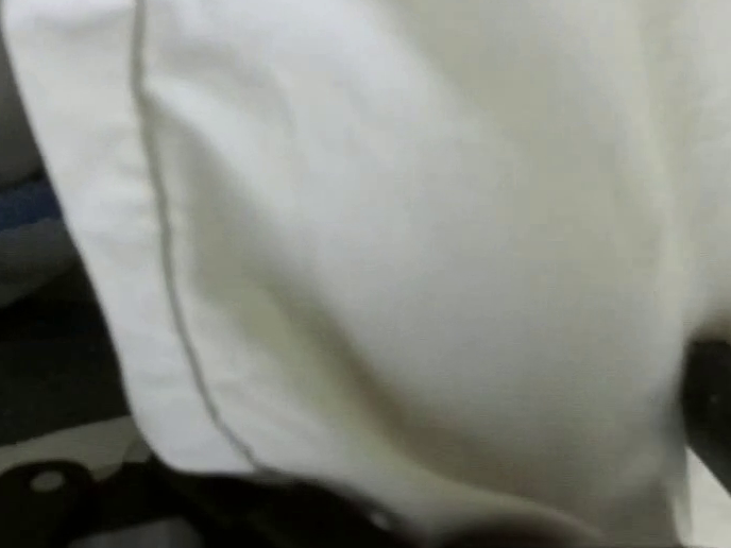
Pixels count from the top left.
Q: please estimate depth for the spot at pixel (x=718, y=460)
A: About 14.1 cm.
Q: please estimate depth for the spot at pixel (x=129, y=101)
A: About 8.9 cm.
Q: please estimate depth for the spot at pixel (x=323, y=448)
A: About 10.0 cm.
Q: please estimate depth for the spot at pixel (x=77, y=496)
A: About 10.2 cm.
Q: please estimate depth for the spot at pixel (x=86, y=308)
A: About 25.3 cm.
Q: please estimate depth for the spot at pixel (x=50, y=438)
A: About 20.5 cm.
